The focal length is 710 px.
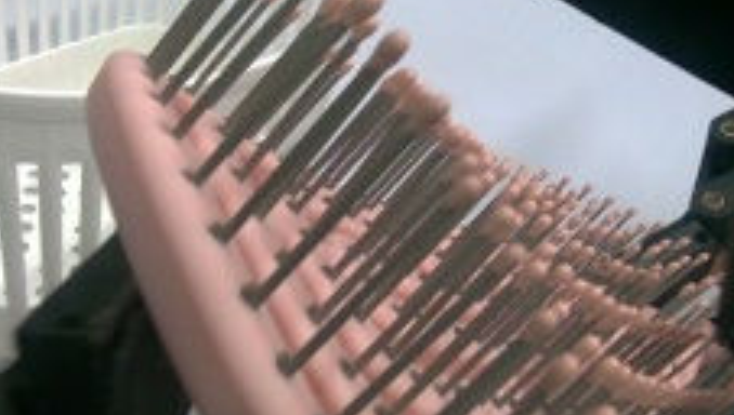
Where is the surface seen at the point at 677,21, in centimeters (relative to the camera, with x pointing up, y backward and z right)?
(29.5, -107.4, 49.0)

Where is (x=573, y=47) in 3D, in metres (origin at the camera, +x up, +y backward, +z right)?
(0.106, -0.455, 0.136)

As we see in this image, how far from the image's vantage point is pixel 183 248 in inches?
2.40

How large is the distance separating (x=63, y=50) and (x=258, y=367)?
232 mm

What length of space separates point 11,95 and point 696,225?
0.15 m

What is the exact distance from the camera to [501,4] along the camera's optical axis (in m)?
0.47

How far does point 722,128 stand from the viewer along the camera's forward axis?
0.17 m

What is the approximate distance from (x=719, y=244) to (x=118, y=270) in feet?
0.45

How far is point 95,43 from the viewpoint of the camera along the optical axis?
26.5 centimetres

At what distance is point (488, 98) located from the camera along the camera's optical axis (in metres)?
0.38

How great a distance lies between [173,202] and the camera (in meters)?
0.06

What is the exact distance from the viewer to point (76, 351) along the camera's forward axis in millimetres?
63

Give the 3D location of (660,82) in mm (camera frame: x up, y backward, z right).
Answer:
(83, -457, 197)

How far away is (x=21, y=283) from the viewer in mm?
174

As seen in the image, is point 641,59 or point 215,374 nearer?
point 215,374

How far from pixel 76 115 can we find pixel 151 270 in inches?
3.43

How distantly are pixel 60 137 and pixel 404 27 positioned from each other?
294 mm

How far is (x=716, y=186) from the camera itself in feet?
0.53
